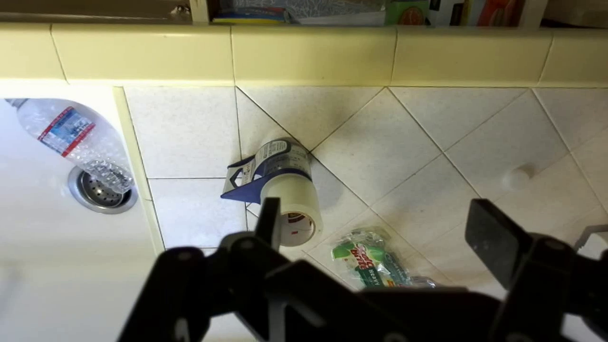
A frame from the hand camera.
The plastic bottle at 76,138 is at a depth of 19.8 in.
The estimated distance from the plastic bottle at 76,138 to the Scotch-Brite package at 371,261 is 17.7 in.
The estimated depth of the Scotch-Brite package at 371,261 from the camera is 17.5 in.
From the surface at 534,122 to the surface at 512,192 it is 3.7 in.
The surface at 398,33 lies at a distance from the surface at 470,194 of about 8.7 in.
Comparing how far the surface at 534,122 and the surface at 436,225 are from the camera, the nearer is the surface at 534,122.
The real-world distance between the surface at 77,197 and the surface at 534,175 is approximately 28.2 in.
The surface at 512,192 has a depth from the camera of 17.0 in.
